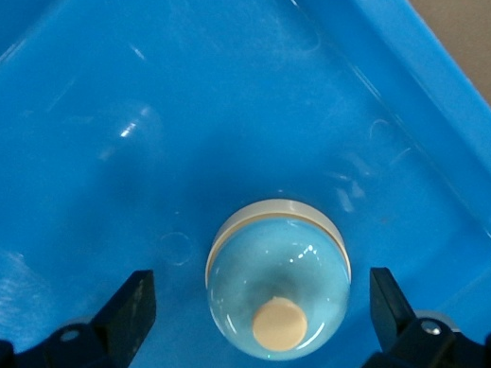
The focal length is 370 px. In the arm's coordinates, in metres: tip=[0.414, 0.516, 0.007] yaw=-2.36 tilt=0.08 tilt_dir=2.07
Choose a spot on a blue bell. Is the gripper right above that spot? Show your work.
Blue bell: pixel (278, 269)
Spot straight below the gripper: (261, 275)
Offset right in the image ≈ 0.008 m
Offset up in the image ≈ 0.017 m
Image right, in the arm's axes = (cos(yaw), sin(yaw)) = (cos(-2.36), sin(-2.36)) = (-0.710, -0.704)
Image up, in the arm's axes = (-sin(yaw), cos(yaw)) = (0.704, -0.710)
Move = offset right · image right + offset up · image up = 0.008 · (-0.710, -0.704) + 0.017 · (0.704, -0.710) = (0.006, -0.018) m
New position = tip + move = (0.414, 0.516) + (0.006, -0.018) = (0.420, 0.498) m
Distance to move = √(0.006² + (-0.018)²) = 0.019 m
Lined up (within 0.02 m)? 0.019 < 0.02, so yes
